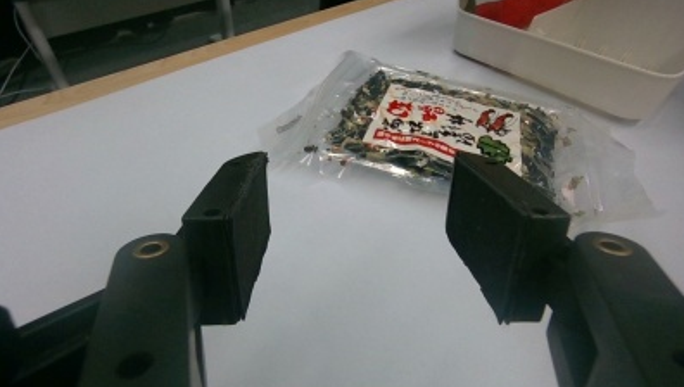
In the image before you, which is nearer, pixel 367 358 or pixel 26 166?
pixel 367 358

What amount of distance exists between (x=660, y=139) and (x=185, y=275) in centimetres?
43.3

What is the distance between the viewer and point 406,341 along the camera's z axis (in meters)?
0.196

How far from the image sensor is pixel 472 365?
189 mm

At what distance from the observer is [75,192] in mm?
256

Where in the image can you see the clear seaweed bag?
(441, 135)

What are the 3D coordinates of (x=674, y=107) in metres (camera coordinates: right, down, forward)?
(0.342, -0.088, 0.389)

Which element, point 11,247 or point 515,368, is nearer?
point 515,368

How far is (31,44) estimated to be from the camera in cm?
133.2

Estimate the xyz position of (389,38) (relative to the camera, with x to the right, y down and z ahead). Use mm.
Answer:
(59, -194, 473)

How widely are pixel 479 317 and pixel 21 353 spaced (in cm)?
20.1

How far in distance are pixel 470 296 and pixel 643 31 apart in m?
0.400

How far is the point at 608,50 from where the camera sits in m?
0.442

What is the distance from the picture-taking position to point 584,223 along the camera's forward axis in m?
0.259

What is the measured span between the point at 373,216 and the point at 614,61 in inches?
10.58

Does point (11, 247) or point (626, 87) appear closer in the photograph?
point (11, 247)

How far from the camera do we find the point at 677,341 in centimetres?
5.3

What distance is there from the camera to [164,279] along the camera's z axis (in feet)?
0.216
